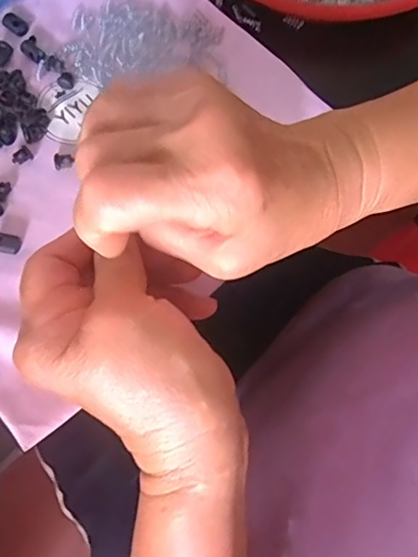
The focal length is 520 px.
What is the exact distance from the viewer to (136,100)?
0.214 metres

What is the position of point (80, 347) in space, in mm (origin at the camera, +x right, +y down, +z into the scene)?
(-48, 26, 205)

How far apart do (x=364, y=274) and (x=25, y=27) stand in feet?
1.162

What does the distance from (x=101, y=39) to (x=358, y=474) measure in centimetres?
30.2

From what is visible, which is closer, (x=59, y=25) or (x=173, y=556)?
(x=173, y=556)

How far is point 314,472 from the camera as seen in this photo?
0.932 feet

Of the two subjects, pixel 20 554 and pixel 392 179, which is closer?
pixel 392 179

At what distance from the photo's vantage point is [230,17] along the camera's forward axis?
0.349 metres

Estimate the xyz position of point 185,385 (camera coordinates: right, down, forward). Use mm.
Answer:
(-9, 41, 208)

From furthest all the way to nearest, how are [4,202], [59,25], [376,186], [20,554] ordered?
[20,554] → [59,25] → [4,202] → [376,186]

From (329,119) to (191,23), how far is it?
157mm

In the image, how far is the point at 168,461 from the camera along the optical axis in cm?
21.3

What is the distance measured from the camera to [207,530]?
21.3 centimetres

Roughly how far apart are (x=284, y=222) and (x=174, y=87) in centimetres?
7.1

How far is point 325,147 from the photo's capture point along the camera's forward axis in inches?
8.87

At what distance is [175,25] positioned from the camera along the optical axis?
13.57 inches

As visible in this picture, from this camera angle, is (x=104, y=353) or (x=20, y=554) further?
(x=20, y=554)

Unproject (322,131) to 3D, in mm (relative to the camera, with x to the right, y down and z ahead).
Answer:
(52, -68, 234)

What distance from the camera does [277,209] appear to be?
198mm

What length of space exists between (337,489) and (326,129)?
17.5 cm

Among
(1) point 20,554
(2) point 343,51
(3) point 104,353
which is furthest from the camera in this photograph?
(1) point 20,554

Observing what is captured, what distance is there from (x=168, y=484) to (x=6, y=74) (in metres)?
0.261

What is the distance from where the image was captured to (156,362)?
8.12 inches
